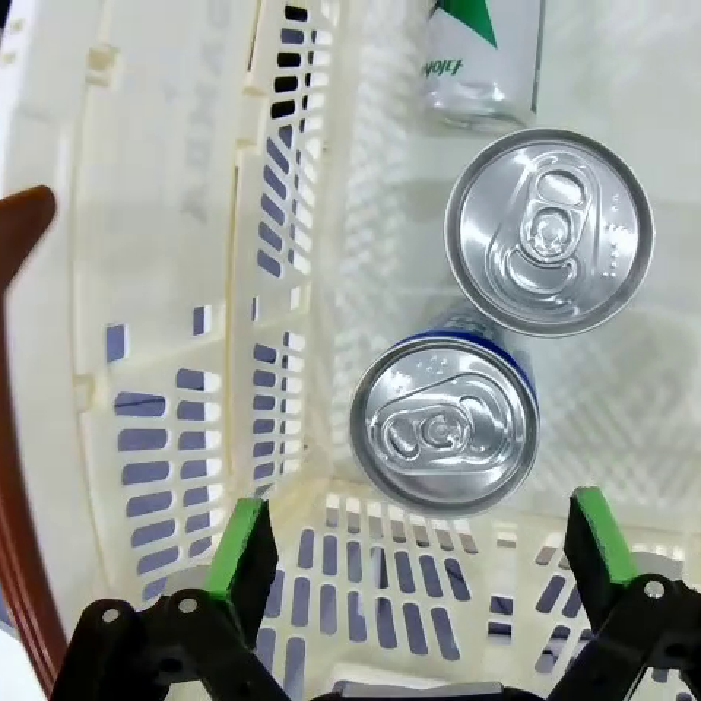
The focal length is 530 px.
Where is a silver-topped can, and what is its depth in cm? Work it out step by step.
Position in the image: (549, 234)
Opposite edges: (454, 186), (641, 279)
Span in the image = √((641 - 454)² + (279 - 186)²) = 209 px
Actual span ≈ 5.2 cm
Depth = focal length × actual span / span in the image = 530 × 5.2 / 209 = 13.2 cm
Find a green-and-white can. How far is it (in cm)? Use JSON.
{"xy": [485, 43], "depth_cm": 18.7}
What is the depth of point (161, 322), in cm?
14.7
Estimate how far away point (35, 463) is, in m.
0.098
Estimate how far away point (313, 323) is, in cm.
27.3
